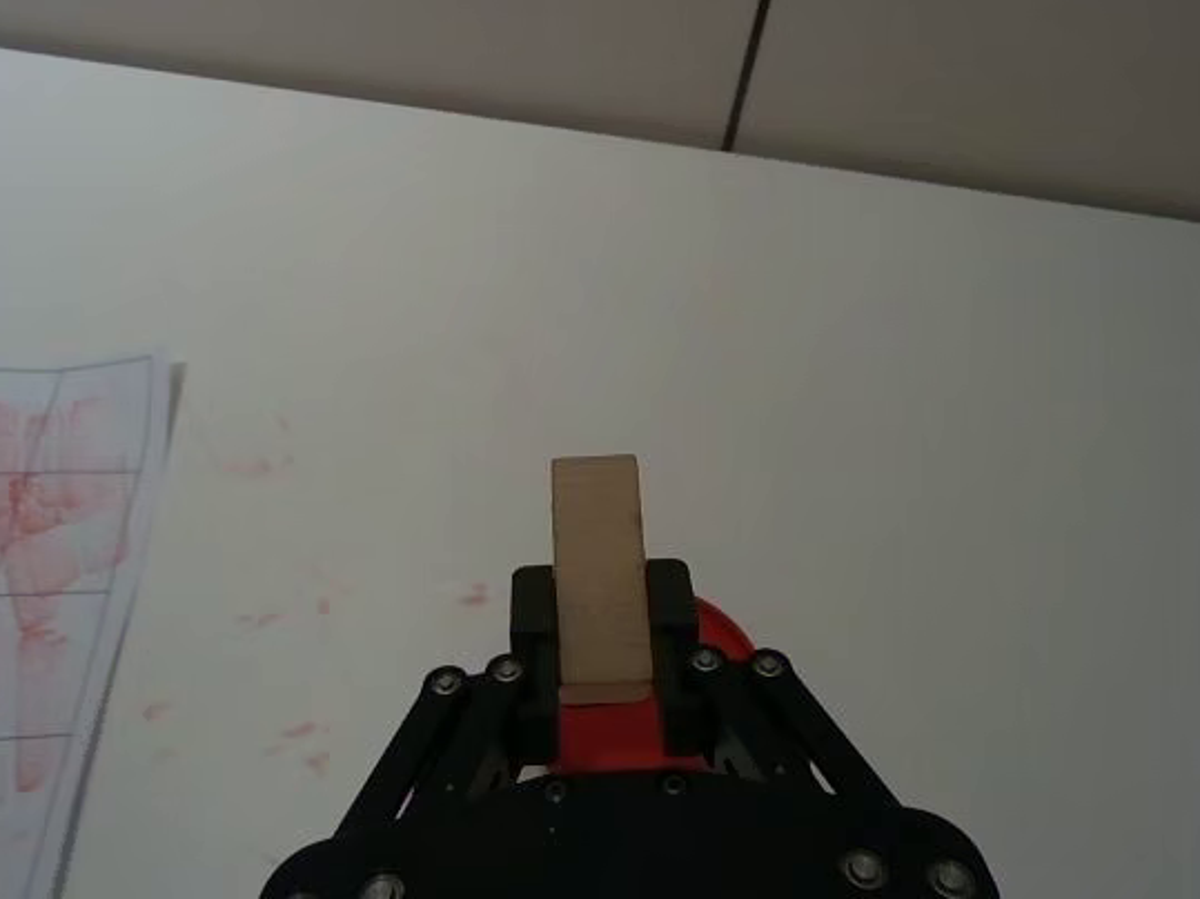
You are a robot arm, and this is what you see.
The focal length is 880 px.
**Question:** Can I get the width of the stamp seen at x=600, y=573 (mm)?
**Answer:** ~17 millimeters.

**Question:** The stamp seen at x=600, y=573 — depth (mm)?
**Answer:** ~165 millimeters.

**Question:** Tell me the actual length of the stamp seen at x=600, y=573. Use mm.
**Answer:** ~47 millimeters.

